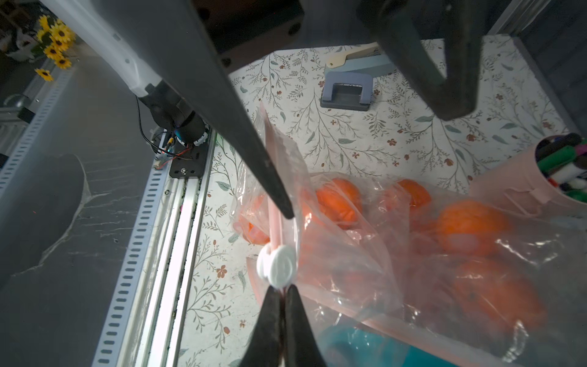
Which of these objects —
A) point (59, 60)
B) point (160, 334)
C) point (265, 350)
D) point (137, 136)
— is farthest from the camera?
point (59, 60)

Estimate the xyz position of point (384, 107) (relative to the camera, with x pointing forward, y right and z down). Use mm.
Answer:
(453, 220, -149)

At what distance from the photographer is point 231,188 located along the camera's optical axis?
1.344ft

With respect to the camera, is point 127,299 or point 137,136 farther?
point 137,136

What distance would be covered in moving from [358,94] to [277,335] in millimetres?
478

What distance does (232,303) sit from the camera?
33.1 cm

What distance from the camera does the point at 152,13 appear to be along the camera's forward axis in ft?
0.15

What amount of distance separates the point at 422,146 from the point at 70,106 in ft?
2.80

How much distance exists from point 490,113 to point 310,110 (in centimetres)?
37.1

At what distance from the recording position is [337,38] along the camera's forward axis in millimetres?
571

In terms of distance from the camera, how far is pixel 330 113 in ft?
1.51

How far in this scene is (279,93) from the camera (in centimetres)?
49.6

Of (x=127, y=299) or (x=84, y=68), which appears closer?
(x=127, y=299)

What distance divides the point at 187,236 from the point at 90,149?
330 millimetres

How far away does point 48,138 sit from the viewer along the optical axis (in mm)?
500

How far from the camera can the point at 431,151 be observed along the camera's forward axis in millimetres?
403

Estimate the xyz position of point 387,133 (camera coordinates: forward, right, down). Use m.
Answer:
(0.427, 0.215, -0.090)

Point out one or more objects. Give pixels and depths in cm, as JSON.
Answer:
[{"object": "white slider", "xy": [279, 269], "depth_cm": 9.0}]
